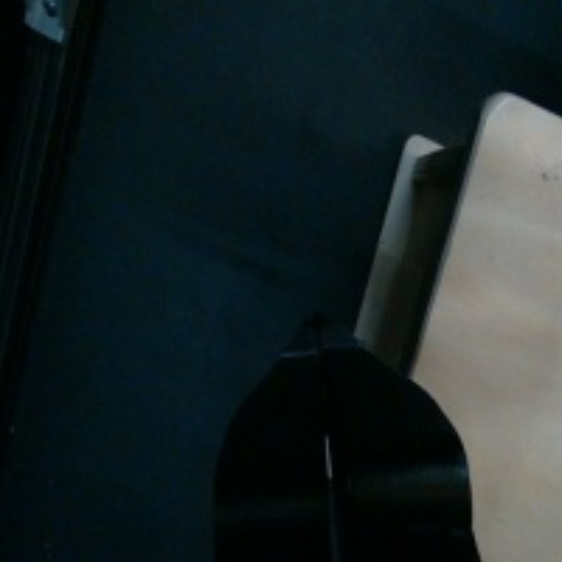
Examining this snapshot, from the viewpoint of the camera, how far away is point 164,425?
26.5 centimetres

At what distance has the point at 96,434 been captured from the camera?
0.267 meters

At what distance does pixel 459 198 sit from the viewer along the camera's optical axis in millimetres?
136

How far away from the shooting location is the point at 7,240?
0.236 meters

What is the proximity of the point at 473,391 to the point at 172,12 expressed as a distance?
0.667ft

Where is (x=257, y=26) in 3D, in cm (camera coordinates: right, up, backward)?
(-1.3, 10.2, -23.4)

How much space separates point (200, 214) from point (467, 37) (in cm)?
16.4

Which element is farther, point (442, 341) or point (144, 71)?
point (144, 71)

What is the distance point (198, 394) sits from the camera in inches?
10.31

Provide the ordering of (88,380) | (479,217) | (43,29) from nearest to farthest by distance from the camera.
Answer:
(479,217) < (43,29) < (88,380)

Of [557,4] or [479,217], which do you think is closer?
[479,217]

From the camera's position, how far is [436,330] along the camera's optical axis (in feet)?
0.461

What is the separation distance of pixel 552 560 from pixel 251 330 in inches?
6.43

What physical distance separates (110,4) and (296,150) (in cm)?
11.4

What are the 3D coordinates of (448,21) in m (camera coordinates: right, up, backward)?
(0.091, 0.106, -0.231)

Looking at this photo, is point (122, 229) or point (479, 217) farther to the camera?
point (122, 229)

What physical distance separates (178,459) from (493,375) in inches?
7.47

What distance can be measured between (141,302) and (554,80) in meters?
0.251

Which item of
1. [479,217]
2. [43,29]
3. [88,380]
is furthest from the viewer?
[88,380]

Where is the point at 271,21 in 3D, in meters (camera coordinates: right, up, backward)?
(-0.005, 0.104, -0.234)

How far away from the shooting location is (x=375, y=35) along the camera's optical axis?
0.233 m

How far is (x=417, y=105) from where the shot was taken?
23.7 cm

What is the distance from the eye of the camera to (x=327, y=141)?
0.790ft
